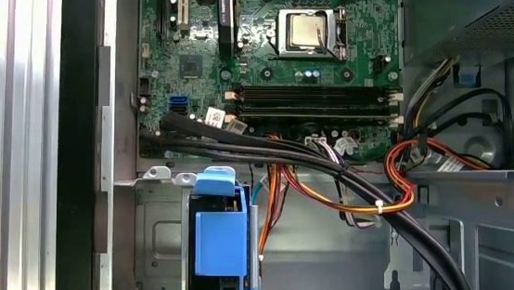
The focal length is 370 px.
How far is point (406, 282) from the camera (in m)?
0.295
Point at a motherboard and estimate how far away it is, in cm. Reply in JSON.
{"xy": [270, 34], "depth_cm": 34.6}
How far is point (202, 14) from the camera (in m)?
0.348
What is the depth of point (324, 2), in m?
0.348
